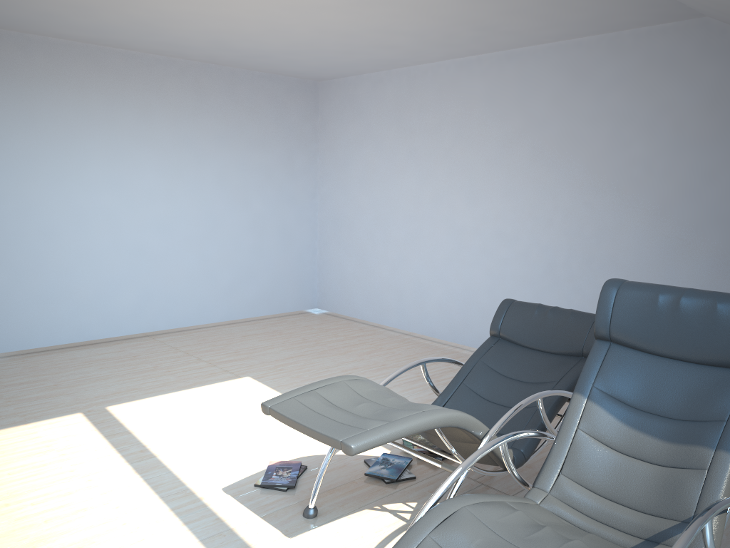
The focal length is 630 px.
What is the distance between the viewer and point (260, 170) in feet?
24.7

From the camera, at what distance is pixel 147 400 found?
4794 mm

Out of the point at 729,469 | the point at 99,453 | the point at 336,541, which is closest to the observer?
the point at 729,469

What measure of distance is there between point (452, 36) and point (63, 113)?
12.1 ft

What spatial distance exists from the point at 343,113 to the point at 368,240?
159cm

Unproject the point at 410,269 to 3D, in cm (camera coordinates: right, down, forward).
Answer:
(51, -5, 703)

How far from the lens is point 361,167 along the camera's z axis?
24.6 ft

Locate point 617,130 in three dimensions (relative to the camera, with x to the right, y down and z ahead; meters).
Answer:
(2.07, -1.17, 5.19)

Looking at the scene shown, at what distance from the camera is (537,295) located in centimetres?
586

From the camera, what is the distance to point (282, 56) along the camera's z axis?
6.41 m

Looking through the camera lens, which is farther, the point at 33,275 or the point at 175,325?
the point at 175,325

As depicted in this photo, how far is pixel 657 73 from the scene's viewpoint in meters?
4.92

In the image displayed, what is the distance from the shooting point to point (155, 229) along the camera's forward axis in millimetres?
6714

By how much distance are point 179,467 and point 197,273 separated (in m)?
3.70

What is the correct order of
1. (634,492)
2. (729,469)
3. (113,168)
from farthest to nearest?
1. (113,168)
2. (634,492)
3. (729,469)

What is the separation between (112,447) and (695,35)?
500 cm

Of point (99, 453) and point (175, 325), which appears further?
point (175, 325)

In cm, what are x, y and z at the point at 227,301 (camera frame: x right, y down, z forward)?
(-161, 32, 742)

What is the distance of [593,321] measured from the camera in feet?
11.8

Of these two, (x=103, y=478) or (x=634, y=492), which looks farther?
(x=103, y=478)

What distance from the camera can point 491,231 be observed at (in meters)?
6.19

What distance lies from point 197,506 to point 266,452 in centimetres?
72

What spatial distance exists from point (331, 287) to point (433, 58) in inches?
122
